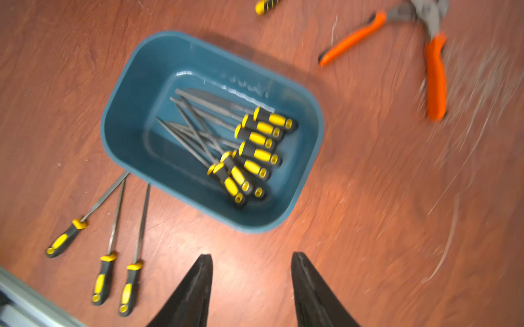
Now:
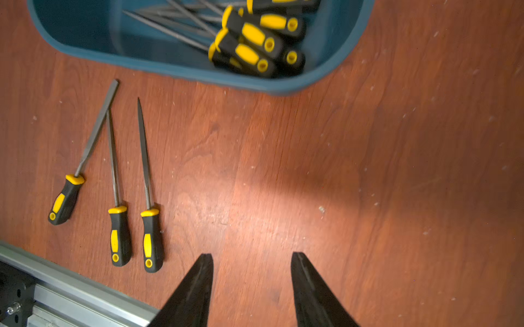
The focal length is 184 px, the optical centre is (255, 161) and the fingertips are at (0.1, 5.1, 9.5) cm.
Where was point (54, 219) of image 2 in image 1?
[51, 254]
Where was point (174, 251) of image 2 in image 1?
[145, 300]
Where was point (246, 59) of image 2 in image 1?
[229, 190]
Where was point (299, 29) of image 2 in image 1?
[266, 176]
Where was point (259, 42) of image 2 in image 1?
[240, 182]
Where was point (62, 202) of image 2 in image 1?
[64, 241]
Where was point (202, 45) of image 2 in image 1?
[205, 162]
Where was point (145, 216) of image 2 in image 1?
[130, 269]
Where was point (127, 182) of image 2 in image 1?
[122, 237]
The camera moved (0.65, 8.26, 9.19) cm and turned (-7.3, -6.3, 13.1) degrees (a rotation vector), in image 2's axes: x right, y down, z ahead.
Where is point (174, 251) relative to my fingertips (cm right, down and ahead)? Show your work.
Match in image 1: (145, 300)
Lens distortion: small, but non-square pixels can throw off triangulation
Depth by eye ≈ 20.5 cm
Right of the camera ≈ -9.0 cm
Down from the camera ≈ 9.3 cm
From the fingertips = (right, down, depth) - fingertips = (-9.0, 9.3, 20.5) - (0.1, 5.1, 9.5) = (-9.1, 4.2, 11.0) cm
Between the fingers? no
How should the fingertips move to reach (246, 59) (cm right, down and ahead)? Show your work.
Match in image 1: (229, 190)
Lens distortion: small, but non-square pixels can throw off triangulation
Depth by eye ≈ 15.1 cm
Right of the camera ≈ -0.7 cm
Down from the camera ≈ -7.8 cm
From the fingertips = (right, down, depth) - fingertips = (-0.7, -7.8, 15.1) - (0.1, 5.1, 9.5) = (-0.8, -12.9, 5.6) cm
Between the fingers? no
